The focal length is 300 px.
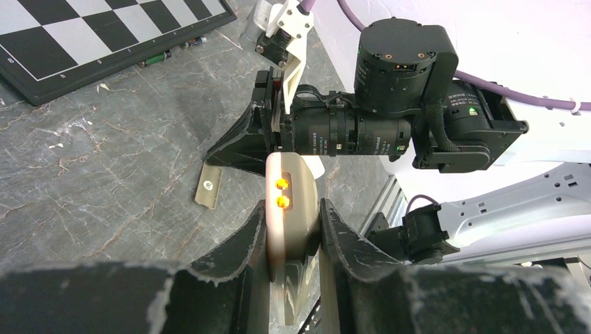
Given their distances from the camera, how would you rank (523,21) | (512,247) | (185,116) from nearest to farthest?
(185,116) → (523,21) → (512,247)

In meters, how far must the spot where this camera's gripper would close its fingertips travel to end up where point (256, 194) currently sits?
0.240

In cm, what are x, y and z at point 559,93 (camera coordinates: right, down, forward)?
(53.1, -15.2, 61.0)

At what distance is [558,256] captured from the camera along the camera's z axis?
2.338ft

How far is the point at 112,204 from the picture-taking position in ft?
0.806

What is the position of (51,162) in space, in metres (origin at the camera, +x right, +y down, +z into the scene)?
(-0.186, -0.004, 0.223)

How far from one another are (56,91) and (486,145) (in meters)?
0.347

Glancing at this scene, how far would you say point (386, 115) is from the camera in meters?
0.245

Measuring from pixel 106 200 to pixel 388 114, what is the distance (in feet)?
0.787

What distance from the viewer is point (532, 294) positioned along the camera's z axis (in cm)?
3.2

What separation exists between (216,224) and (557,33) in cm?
72.2

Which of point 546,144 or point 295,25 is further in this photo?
point 546,144

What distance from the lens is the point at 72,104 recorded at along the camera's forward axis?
248 mm

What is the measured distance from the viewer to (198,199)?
1.025 ft

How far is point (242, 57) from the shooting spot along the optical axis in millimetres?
462

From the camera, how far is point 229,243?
94 mm

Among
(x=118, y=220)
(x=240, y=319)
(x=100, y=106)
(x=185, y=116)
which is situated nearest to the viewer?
(x=240, y=319)

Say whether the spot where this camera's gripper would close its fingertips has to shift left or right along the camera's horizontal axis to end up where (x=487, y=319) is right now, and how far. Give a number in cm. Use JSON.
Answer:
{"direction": "right", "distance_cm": 2.1}

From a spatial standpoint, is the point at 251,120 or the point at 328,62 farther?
the point at 328,62

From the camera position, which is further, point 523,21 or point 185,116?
point 523,21

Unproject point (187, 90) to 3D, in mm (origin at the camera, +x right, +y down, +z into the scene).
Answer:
(-132, -90, 351)

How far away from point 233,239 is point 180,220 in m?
0.215

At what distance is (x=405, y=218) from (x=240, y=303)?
19.98 inches

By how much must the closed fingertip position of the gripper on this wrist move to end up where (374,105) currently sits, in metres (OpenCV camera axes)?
(0.061, -0.068, 0.089)

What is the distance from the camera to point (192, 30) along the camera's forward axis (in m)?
0.363

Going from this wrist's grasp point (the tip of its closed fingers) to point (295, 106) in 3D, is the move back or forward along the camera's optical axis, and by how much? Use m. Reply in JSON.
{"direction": "forward", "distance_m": 0.115}
